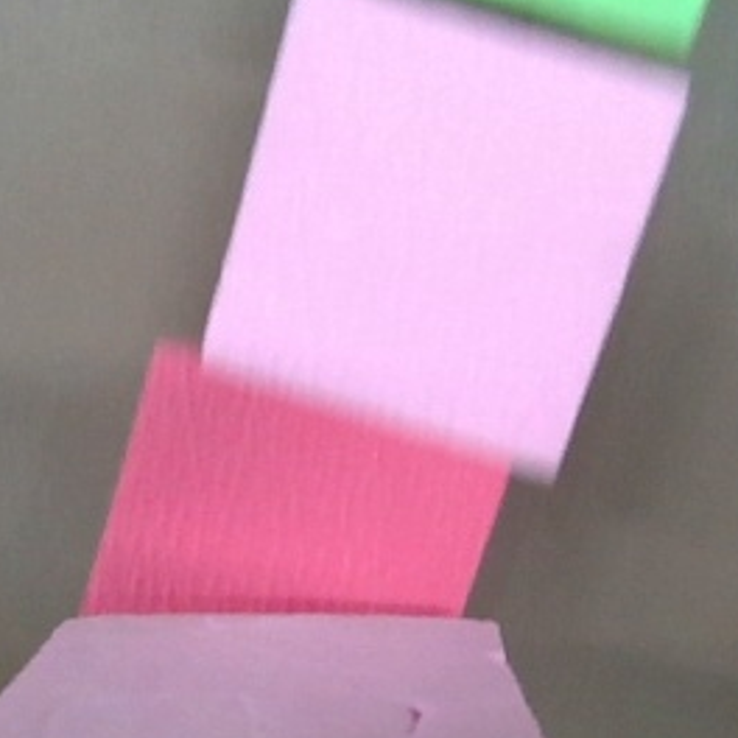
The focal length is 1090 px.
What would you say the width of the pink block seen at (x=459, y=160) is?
~5.8 cm

